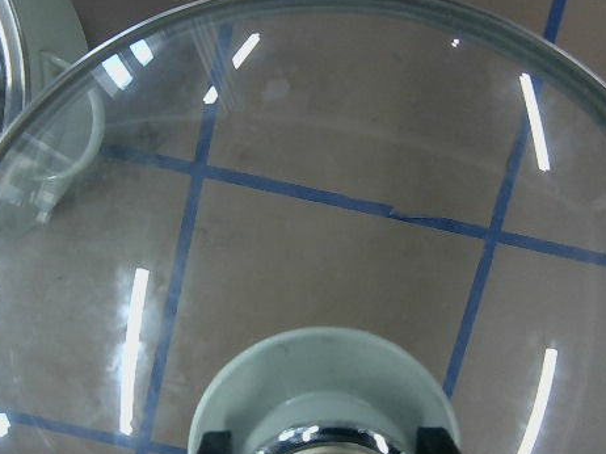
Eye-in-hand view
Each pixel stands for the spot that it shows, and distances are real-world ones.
Q1. How distant is the spot at pixel x=332, y=159 from the spot at pixel x=314, y=235?
A1. The distance is about 6.2 cm.

Q2. closest to cam between the spot at pixel x=314, y=235 and the spot at pixel x=306, y=370?
A2. The closer one is the spot at pixel x=306, y=370.

Q3. How far off is the spot at pixel x=402, y=420 from whoever took this picture?
A3. 15.1 cm from the camera.

Q4. does the spot at pixel x=332, y=159 exceed 20 cm in distance from the camera
A4. Yes

Q5. Assess if the spot at pixel x=548, y=213 is at a larger distance from the camera than the spot at pixel x=308, y=374.
A5. Yes

Q6. How far does the spot at pixel x=218, y=386 lie from the point of view of this shot?
A6. 15.4 cm from the camera.

